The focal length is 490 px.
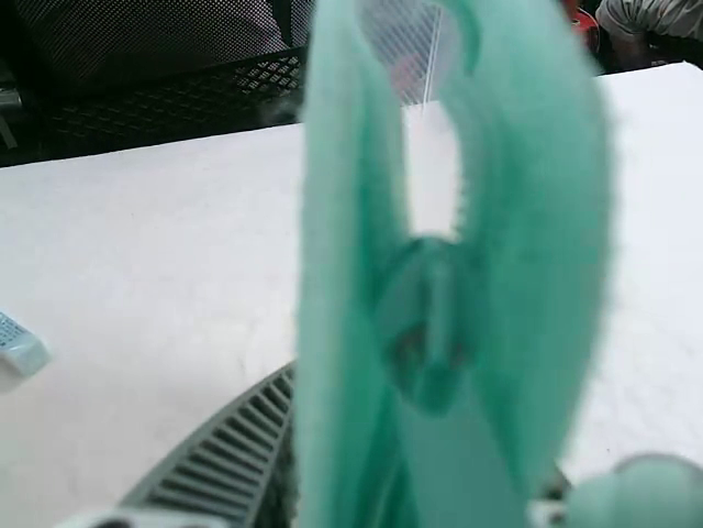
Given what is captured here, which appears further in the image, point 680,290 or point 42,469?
point 680,290

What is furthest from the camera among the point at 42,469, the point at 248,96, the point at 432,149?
the point at 248,96

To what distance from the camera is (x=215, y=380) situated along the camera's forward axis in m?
0.266

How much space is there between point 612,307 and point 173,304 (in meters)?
0.274

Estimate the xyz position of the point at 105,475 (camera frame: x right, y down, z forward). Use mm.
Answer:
(-113, 96, 228)

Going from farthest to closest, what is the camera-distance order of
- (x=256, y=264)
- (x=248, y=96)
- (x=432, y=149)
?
(x=248, y=96) > (x=432, y=149) > (x=256, y=264)

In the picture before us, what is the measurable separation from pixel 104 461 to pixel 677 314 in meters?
0.338

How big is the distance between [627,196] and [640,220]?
31mm

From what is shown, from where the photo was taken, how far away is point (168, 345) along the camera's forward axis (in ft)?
0.918

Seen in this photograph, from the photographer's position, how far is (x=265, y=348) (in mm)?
282

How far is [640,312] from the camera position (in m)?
0.314

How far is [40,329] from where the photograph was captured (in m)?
0.284

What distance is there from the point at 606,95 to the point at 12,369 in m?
0.575

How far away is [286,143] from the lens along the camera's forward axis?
17.04 inches

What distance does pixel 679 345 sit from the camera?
0.974ft

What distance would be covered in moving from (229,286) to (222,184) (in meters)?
0.110

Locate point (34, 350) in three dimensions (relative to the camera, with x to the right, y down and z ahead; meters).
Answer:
(-0.169, 0.045, 0.264)

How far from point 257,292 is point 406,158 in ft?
0.618

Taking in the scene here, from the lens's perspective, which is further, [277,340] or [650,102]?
[650,102]

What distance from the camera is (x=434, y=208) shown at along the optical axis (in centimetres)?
37.7

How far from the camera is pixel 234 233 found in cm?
34.8

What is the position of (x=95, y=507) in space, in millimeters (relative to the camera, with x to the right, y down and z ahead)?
(-113, 106, 218)

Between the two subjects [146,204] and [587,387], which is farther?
[146,204]
